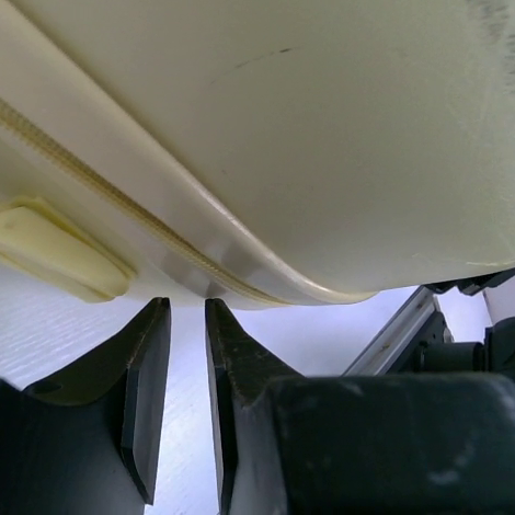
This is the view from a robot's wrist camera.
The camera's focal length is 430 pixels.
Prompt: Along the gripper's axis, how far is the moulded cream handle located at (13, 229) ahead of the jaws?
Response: about 0.010 m

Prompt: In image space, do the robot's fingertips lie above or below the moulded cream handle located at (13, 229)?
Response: below

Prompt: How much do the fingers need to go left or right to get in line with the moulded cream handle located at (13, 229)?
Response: 0.053 m left

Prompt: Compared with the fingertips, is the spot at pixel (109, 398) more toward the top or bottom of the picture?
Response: bottom

